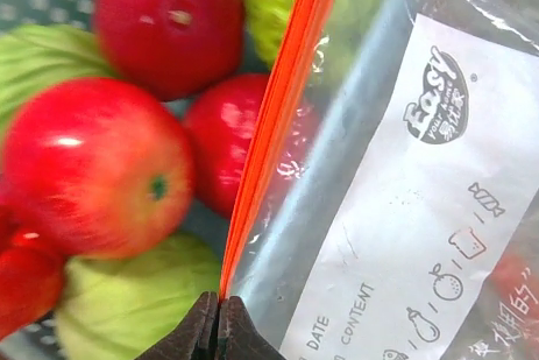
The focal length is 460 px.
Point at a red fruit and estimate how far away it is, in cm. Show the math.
Pixel: (167, 27)
Opposite edges: (97, 36), (242, 36)
Size in the image = 242 - 97 = 145 px
Actual size ~ 7.0 cm
Distance = focal length * actual size / size in the image = 460 * 7.0 / 145 = 22.2 cm
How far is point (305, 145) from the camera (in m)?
0.179
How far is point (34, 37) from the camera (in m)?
0.230
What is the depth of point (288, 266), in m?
0.194
